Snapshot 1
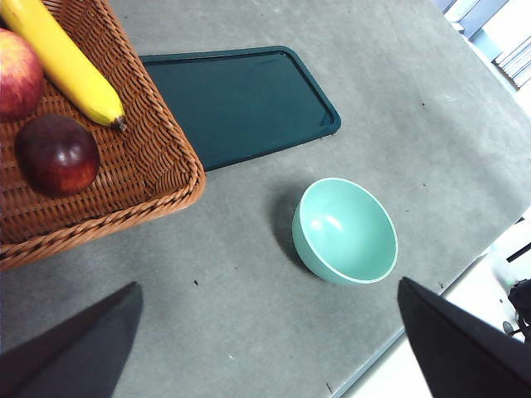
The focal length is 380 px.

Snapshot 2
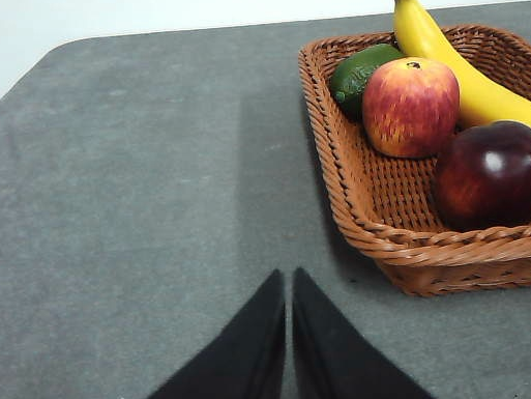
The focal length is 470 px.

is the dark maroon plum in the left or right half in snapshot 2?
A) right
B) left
A)

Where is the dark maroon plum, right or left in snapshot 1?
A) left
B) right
A)

